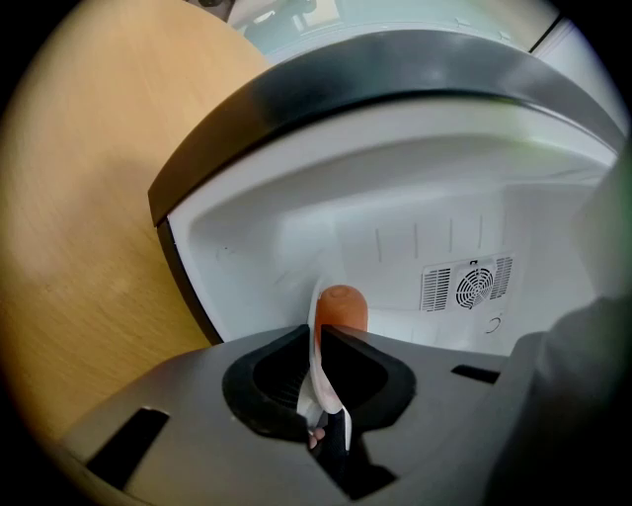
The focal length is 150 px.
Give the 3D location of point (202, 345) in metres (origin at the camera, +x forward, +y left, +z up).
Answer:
(0.088, 0.089, -0.073)

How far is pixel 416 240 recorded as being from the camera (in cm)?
20.8

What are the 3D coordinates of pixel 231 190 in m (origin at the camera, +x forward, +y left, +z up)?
(0.036, 0.024, 0.017)

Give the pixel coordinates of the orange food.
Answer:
[343,307]

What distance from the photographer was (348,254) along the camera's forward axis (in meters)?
0.246

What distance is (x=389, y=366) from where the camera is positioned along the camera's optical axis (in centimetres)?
5.4

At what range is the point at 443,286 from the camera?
0.698 feet

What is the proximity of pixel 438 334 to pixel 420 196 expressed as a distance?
11.21 inches

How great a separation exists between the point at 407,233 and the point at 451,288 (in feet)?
0.450

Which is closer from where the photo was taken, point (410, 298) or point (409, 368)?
point (409, 368)

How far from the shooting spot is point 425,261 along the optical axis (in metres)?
0.213

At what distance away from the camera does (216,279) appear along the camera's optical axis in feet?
0.209

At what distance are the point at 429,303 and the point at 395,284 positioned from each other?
8.2 cm

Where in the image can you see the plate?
(313,314)

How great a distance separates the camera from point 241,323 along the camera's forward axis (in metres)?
0.074

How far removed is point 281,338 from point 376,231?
0.653 feet

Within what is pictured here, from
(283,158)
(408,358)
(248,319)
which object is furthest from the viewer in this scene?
(248,319)

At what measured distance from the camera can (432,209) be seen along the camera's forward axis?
7.33 inches
